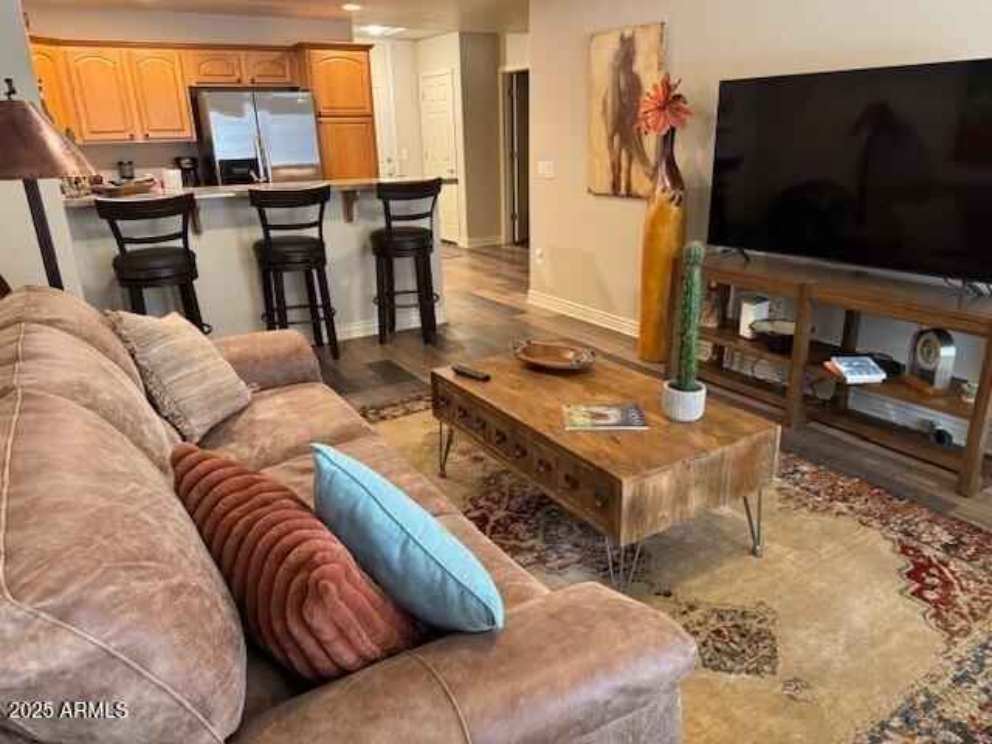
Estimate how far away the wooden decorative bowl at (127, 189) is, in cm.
406.6
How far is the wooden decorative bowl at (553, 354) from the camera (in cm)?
271.1
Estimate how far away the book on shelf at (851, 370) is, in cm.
302.5
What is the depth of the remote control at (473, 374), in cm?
264.9
